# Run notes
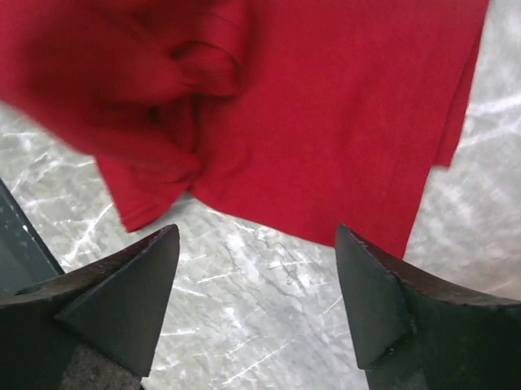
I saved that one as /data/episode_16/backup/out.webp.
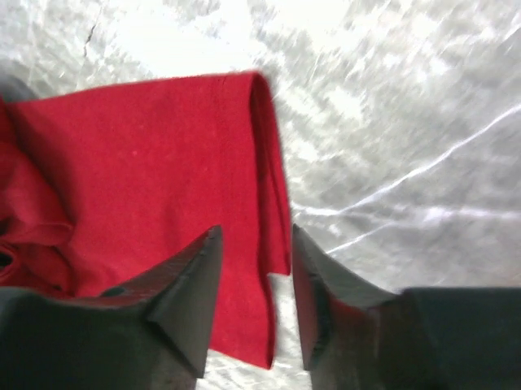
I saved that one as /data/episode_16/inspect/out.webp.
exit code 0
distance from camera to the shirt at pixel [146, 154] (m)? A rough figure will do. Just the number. 0.21
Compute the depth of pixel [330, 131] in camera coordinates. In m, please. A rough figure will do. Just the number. 0.18
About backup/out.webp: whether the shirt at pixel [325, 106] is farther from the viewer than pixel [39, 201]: No.
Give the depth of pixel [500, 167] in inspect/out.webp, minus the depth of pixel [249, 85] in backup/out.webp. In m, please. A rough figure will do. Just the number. -0.10
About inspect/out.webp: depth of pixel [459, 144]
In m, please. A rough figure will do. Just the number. 0.16
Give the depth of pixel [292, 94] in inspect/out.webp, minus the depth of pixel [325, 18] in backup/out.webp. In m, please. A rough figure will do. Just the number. -0.07
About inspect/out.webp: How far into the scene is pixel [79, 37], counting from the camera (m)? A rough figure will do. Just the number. 0.20
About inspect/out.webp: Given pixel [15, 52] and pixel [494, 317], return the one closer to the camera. pixel [494, 317]
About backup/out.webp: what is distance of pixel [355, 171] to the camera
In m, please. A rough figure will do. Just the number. 0.26
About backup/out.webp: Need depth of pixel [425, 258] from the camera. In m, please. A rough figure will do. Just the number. 0.26
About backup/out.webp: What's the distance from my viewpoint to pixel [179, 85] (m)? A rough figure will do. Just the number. 0.21
